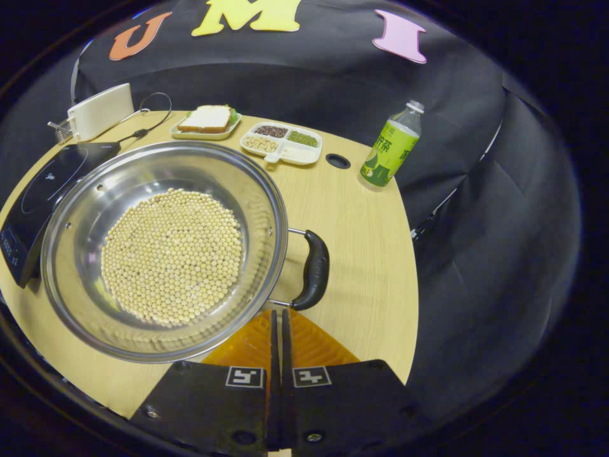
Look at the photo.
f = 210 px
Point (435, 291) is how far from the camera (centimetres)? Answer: roughly 61.5 centimetres
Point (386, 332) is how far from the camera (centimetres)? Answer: roughly 19.9 centimetres
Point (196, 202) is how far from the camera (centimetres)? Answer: roughly 22.4 centimetres
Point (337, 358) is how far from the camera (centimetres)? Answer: roughly 7.9 centimetres
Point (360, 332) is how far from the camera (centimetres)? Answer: roughly 19.5 centimetres
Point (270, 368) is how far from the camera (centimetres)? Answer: roughly 6.9 centimetres
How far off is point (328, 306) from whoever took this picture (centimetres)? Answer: roughly 20.8 centimetres
